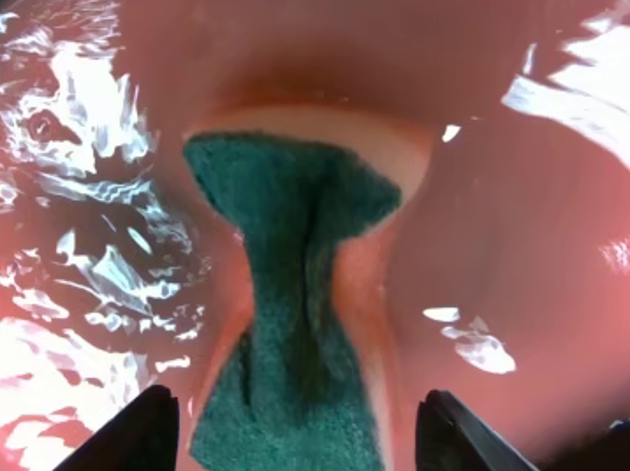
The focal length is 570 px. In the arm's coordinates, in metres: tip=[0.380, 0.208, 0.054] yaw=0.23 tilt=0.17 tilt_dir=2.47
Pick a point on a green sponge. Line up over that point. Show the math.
Green sponge: pixel (285, 434)
Spot straight below the gripper: (306, 336)
Error right in the picture ≈ -0.004 m
Error up in the picture ≈ -0.026 m
Picture right, in the arm's axes = (cos(yaw), sin(yaw)) = (cos(0.23), sin(0.23)) = (0.974, 0.228)
Picture up, in the arm's axes = (-sin(yaw), cos(yaw)) = (-0.228, 0.974)
Move = error right · picture right + error up · picture up = -0.004 · (0.974, 0.228) + (-0.026) · (-0.228, 0.974) = (0.002, -0.026) m
Target = tip + move = (0.380, 0.208) + (0.002, -0.026) = (0.382, 0.182) m
Length of the move = √(0.002² + (-0.026)²) = 0.026 m
Lined up before the move (within 0.02 m)? 0.026 ≥ 0.02, so no
